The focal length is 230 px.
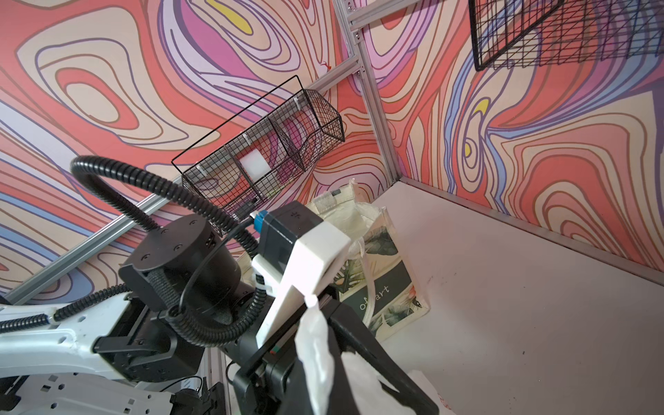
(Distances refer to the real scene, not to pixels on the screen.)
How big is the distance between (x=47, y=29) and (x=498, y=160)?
88.2 cm

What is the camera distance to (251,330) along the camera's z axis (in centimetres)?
17.2

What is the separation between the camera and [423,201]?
0.68m

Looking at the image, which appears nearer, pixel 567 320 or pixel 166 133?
pixel 567 320

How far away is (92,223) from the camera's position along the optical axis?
51.8cm

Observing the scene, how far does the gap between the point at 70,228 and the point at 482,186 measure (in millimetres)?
947

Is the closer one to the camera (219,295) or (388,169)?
(219,295)

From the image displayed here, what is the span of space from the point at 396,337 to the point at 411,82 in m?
0.55

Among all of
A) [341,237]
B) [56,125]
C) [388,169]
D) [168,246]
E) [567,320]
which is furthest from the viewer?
[388,169]

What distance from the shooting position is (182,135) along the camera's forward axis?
1.764 ft

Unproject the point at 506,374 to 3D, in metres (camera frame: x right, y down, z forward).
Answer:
(0.282, 0.235, 0.347)

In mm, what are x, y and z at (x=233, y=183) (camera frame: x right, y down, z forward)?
(-221, -56, 600)

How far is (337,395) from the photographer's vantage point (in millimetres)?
61

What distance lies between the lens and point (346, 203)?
0.45m

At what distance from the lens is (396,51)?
0.56 m

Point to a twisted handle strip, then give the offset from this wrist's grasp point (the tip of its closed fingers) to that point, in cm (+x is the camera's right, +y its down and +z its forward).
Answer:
[315, 359], offset (0.0, -0.5, -2.1)

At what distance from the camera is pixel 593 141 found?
0.35 meters

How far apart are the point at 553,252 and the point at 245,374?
56.6 centimetres
